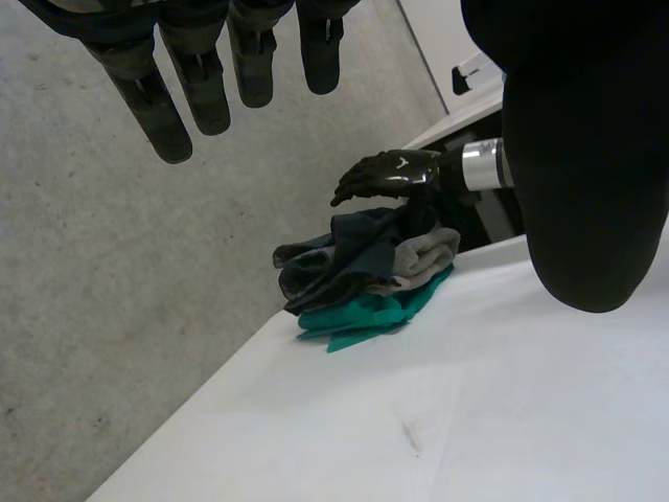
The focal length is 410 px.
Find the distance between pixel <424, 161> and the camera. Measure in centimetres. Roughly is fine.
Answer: 57 cm.
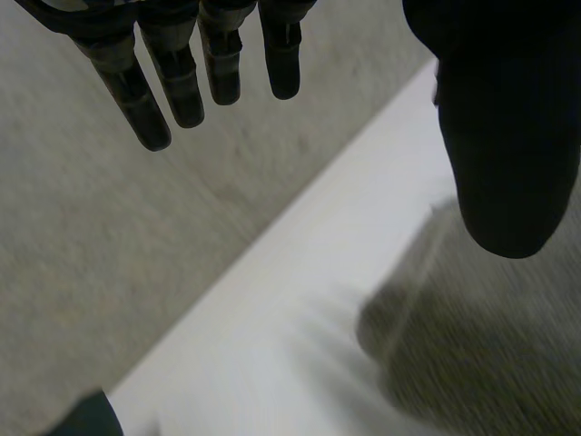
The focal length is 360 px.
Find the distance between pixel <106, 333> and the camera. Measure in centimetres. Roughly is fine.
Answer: 61 cm.
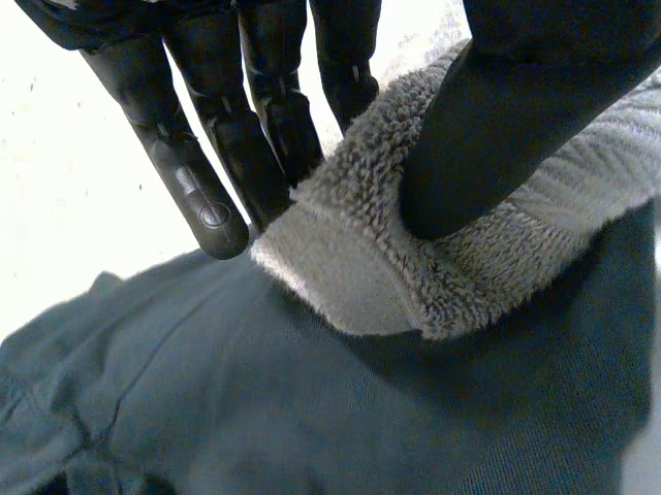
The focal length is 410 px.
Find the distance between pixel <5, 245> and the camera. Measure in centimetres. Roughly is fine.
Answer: 50 cm.
